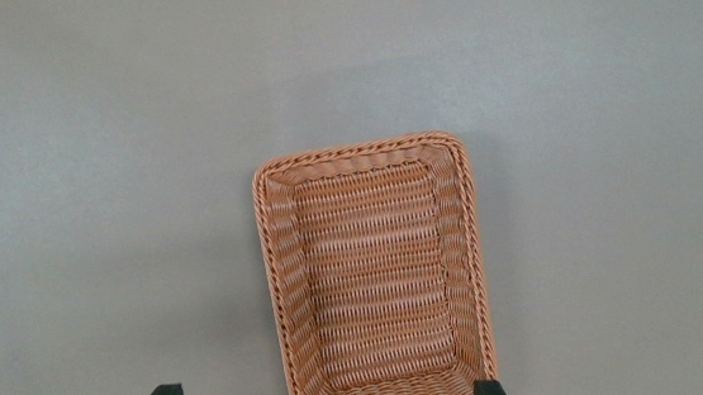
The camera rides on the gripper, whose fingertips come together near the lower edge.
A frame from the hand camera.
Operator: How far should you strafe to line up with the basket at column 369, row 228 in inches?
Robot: right by 0.9 inches
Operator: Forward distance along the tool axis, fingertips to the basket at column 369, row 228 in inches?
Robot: about 17.5 inches
